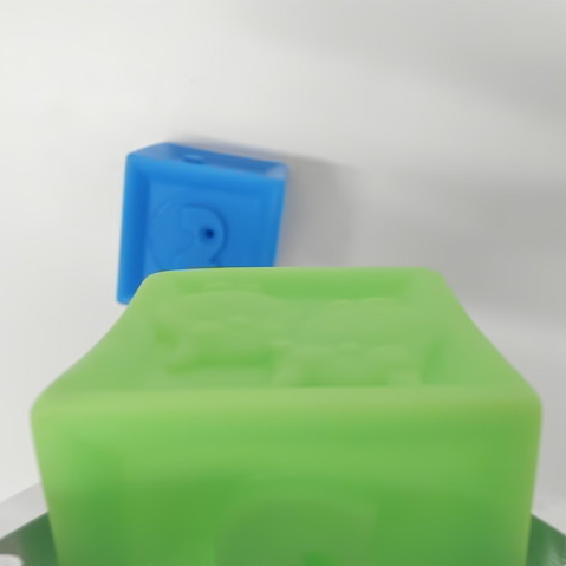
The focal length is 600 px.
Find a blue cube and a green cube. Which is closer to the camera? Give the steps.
Blue cube: at (200, 208), depth ~ 20.7 cm
Green cube: at (266, 417), depth ~ 7.0 cm
Comparison: 7.0 < 20.7
Closer to the camera: green cube
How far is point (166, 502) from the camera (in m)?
0.074
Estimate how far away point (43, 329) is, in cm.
27.2
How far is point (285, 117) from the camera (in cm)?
24.5
